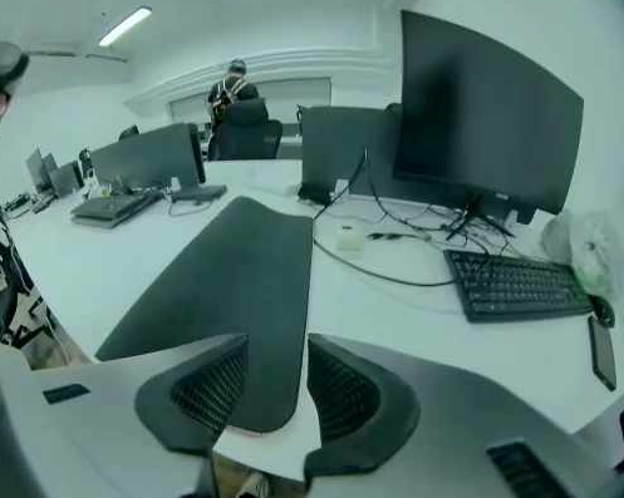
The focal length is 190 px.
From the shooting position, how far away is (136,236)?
0.348 meters

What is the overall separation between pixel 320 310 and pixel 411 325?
0.120 metres

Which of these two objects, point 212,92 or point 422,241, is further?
point 212,92

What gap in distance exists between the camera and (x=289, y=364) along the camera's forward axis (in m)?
0.175

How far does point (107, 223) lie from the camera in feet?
1.163

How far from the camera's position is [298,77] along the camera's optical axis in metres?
2.505

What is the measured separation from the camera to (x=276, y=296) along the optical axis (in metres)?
0.246

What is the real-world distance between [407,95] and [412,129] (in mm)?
69

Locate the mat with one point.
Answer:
[239,275]

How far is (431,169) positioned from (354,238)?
245 millimetres

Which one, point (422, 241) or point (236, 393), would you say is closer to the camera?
point (236, 393)

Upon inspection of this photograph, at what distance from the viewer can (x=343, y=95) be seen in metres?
2.616

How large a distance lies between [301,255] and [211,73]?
3.890 metres

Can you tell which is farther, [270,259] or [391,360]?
[270,259]

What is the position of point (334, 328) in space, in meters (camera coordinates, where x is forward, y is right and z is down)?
(0.225, 0.029, 0.097)

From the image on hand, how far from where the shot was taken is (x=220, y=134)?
1.120 metres

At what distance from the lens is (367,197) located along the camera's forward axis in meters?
0.548

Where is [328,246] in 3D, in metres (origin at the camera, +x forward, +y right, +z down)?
(0.363, 0.031, -0.005)
